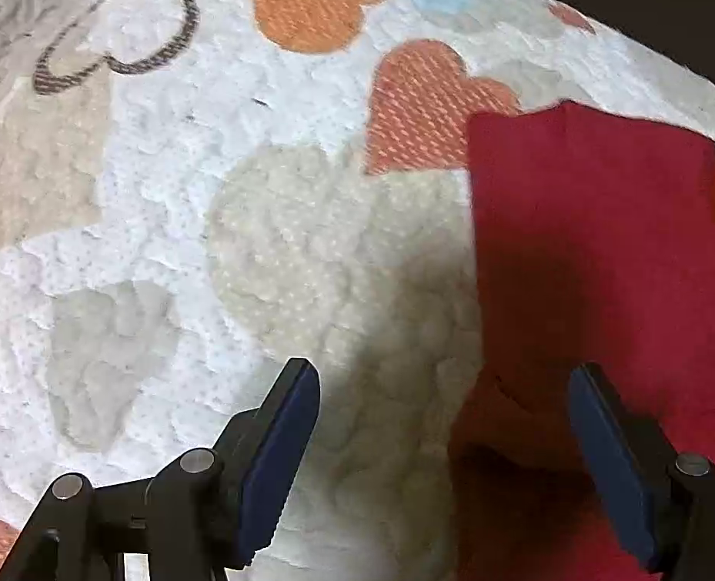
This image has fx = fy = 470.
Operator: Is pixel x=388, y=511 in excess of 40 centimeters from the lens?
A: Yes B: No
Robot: B
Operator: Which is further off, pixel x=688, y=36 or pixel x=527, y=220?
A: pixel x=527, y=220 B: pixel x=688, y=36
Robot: B
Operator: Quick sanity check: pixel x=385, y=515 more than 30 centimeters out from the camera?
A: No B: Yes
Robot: A
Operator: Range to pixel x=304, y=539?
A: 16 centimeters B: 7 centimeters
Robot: A
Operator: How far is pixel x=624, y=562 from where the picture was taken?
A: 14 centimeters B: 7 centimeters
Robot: A
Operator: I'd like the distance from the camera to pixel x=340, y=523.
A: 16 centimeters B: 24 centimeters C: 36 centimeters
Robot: A
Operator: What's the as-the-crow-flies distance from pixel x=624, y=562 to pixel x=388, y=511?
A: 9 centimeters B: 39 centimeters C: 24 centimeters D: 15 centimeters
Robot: A
